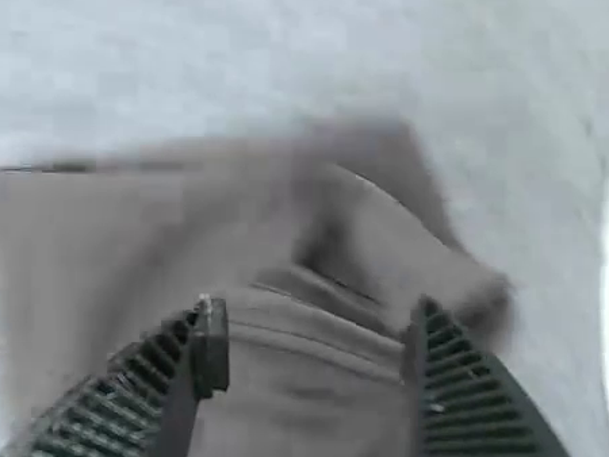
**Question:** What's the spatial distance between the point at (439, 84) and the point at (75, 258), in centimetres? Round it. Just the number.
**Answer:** 16

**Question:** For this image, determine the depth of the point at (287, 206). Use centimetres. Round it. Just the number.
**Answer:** 24

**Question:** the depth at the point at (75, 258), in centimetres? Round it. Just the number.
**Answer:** 22

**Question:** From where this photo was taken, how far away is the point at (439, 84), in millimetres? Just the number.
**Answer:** 252

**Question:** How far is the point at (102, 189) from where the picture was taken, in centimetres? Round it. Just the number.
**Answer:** 22

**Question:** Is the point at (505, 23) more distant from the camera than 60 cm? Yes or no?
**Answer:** No

